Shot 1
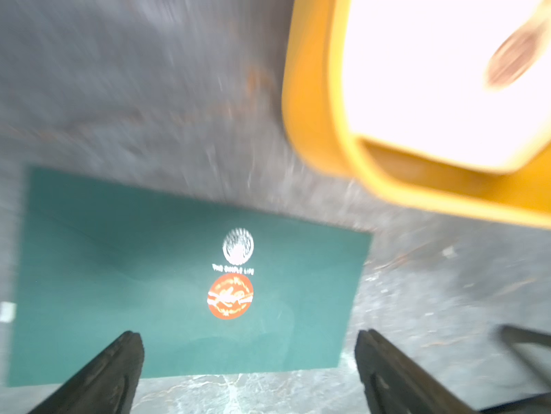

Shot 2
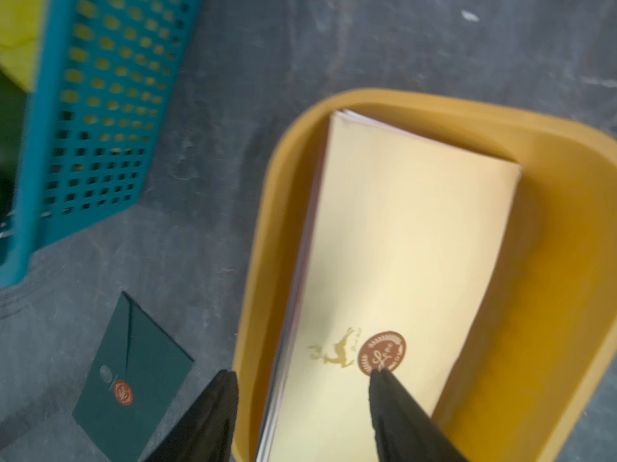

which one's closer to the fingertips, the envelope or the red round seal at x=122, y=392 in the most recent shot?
The envelope

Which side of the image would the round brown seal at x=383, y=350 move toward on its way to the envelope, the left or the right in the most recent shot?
Left

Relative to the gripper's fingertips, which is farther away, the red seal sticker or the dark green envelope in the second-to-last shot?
The dark green envelope

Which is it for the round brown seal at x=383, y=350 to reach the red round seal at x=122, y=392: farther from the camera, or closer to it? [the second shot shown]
Farther

